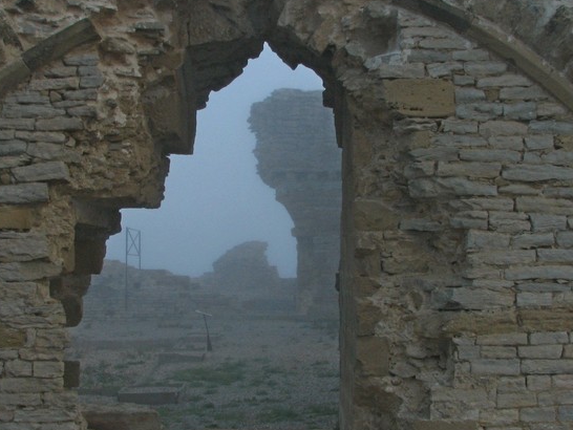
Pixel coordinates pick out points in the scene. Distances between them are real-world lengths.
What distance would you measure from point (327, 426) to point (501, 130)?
438 cm

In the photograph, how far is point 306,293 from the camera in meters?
22.9

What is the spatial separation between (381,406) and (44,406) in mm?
2536

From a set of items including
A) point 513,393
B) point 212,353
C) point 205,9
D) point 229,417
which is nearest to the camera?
point 513,393

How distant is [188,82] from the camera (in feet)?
21.7

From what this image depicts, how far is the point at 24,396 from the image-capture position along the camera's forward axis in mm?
4885

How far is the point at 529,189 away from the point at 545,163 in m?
0.23

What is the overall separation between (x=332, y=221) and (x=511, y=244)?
61.6 feet

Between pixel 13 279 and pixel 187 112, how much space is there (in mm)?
2528

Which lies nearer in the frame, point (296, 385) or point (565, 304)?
point (565, 304)

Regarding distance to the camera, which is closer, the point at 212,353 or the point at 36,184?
the point at 36,184

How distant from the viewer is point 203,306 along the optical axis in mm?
24315

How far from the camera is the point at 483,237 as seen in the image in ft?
16.6

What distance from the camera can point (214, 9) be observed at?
6054mm

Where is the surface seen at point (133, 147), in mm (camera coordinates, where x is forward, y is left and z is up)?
(5568, 1240, 549)

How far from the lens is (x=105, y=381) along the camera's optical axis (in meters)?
11.5

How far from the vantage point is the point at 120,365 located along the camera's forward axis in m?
13.4

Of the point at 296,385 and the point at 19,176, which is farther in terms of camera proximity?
the point at 296,385

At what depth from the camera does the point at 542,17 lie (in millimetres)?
5322

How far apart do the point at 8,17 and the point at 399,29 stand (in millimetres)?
3009

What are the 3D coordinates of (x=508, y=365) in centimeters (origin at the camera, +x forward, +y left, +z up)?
(499, -158, -108)

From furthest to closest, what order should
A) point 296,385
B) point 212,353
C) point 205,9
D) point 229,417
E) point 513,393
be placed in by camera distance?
point 212,353 → point 296,385 → point 229,417 → point 205,9 → point 513,393

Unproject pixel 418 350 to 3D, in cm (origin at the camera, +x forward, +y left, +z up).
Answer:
(525, -99, -103)
